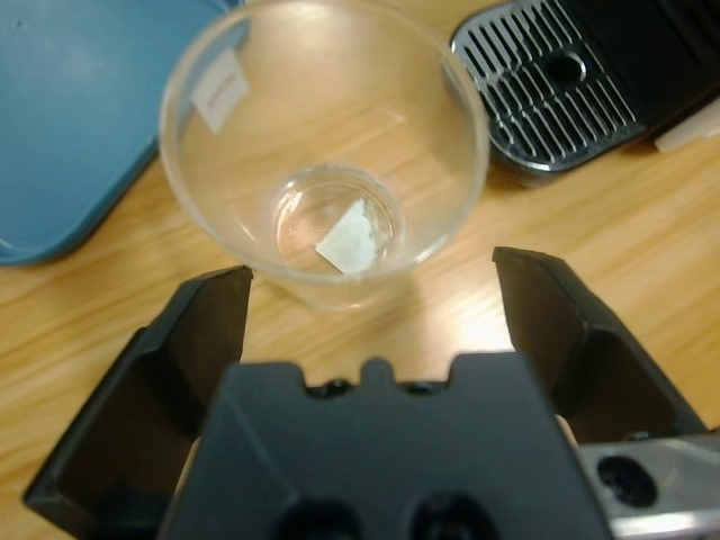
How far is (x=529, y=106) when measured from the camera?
0.489 feet

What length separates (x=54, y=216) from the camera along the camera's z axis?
0.464 ft

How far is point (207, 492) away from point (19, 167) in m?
0.186

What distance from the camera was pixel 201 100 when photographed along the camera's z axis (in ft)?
0.271

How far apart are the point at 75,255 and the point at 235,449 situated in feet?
0.485

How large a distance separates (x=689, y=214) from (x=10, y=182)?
331 mm

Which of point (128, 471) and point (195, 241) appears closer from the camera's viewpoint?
point (128, 471)

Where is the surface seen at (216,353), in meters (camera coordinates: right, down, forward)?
(-0.042, 0.017, 0.093)

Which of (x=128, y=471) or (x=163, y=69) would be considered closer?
(x=128, y=471)

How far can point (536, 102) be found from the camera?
0.150 metres

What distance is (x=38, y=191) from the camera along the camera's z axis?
0.467ft

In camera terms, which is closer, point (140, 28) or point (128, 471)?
point (128, 471)

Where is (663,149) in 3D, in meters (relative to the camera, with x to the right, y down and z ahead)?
(0.153, -0.074, 0.170)

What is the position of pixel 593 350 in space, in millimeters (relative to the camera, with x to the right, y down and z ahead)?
(50, 13, 74)

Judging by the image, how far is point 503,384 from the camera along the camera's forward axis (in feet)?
0.176

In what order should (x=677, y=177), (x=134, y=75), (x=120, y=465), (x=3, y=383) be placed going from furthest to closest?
(x=677, y=177) > (x=134, y=75) > (x=3, y=383) > (x=120, y=465)

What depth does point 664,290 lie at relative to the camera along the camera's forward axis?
16.6cm

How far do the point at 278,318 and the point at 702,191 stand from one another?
0.234 meters

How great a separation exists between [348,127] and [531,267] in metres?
0.114

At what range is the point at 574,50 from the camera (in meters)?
0.153

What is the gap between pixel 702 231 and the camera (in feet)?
0.570

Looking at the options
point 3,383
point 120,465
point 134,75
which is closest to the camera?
point 120,465

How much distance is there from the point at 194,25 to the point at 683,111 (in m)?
0.230
